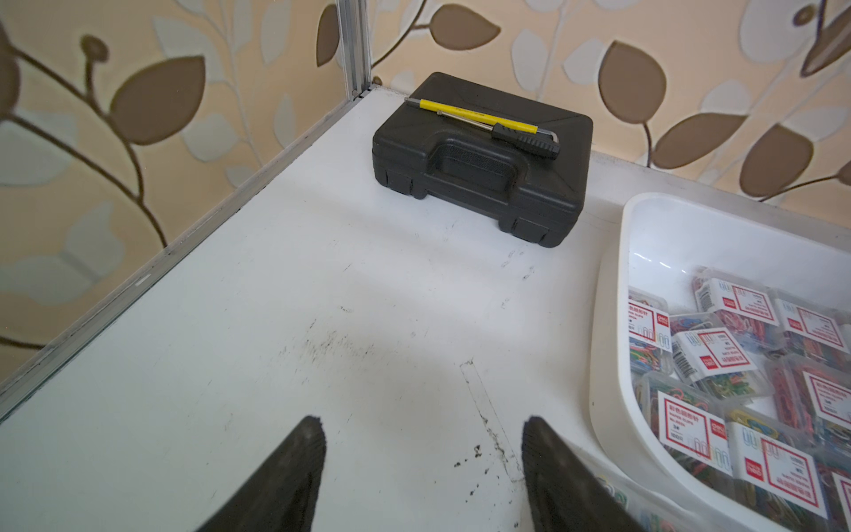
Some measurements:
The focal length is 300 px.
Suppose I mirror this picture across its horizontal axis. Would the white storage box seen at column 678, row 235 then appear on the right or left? Right.
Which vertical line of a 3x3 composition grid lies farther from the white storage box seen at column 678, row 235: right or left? Left.
